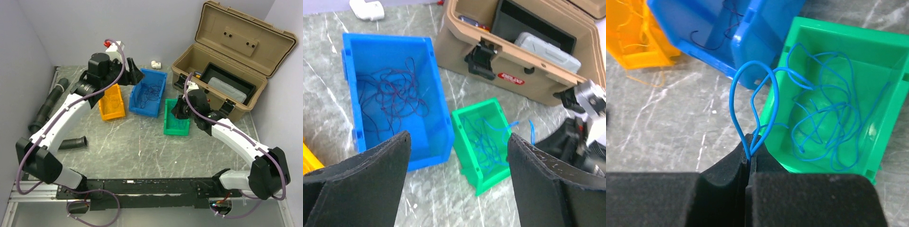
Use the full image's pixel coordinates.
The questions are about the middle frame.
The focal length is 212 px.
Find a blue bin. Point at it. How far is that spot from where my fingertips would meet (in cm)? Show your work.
Where the fingertips would meet: pixel (459, 135), depth ≈ 14.9 cm
Blue bin: pixel (351, 80), depth ≈ 32.3 cm
Forward = object depth - fingertip depth = 32.3 - 14.9 = 17.4 cm
Right of the fingertips ≈ -17.3 cm
Down from the fingertips ≈ -6.4 cm
Distance = √(forward² + right² + down²) = √(17.4² + (-17.3)² + (-6.4)²) = 25.4 cm
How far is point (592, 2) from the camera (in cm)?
59.8
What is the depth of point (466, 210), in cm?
45.0
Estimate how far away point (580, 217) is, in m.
0.057
